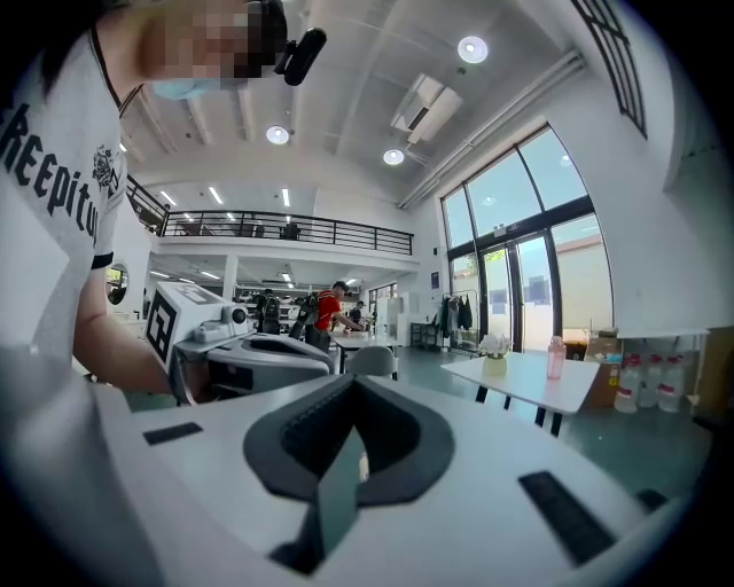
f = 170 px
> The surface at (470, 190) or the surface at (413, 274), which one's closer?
the surface at (470, 190)
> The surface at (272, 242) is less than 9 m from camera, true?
yes
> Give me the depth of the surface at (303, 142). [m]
3.87 m
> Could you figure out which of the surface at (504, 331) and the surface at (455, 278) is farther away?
the surface at (455, 278)
